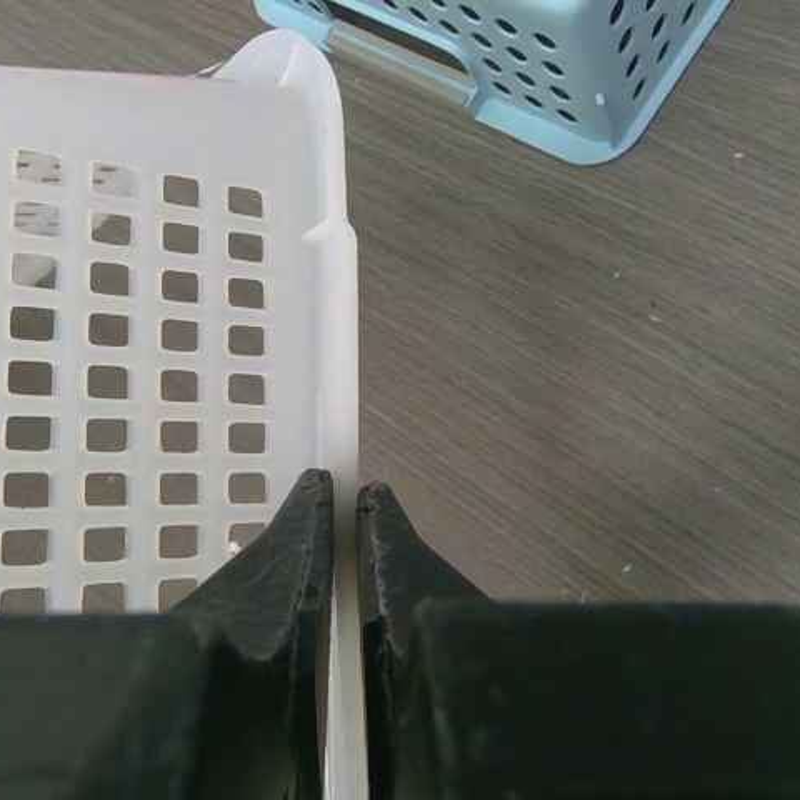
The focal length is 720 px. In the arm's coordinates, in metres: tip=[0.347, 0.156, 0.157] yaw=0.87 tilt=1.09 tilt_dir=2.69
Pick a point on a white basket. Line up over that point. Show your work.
White basket: pixel (32, 392)
Going straight down, the gripper lands at: (507, 510)
Error right in the image ≈ -0.054 m
Error up in the image ≈ 0.020 m
Image right, in the arm's axes = (cos(yaw), sin(yaw)) = (cos(0.87), sin(0.87)) = (0.645, 0.764)
Image up, in the arm's axes = (-sin(yaw), cos(yaw)) = (-0.764, 0.645)
Move = error right · image right + error up · image up = -0.054 · (0.645, 0.764) + 0.020 · (-0.764, 0.645) = (-0.050, -0.028) m
Target = tip + move = (0.347, 0.156) + (-0.050, -0.028) = (0.297, 0.128) m
Distance to move = √((-0.050)² + (-0.028)²) = 0.057 m
Lined up before moving (within 0.02 m)? 0.057 ≥ 0.02, so no
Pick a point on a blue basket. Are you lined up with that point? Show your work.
Blue basket: pixel (577, 62)
Going straight down, the gripper lands at: (507, 510)
Error right in the image ≈ 0.042 m
Error up in the image ≈ 0.138 m
Image right, in the arm's axes = (cos(yaw), sin(yaw)) = (cos(0.87), sin(0.87)) = (0.645, 0.764)
Image up, in the arm's axes = (-sin(yaw), cos(yaw)) = (-0.764, 0.645)
Move = error right · image right + error up · image up = 0.042 · (0.645, 0.764) + 0.138 · (-0.764, 0.645) = (-0.078, 0.121) m
Target = tip + move = (0.347, 0.156) + (-0.078, 0.121) = (0.269, 0.277) m
Distance to move = √((-0.078)² + 0.121²) = 0.144 m
Lined up (within 0.02 m)? 0.144 ≥ 0.02, so no
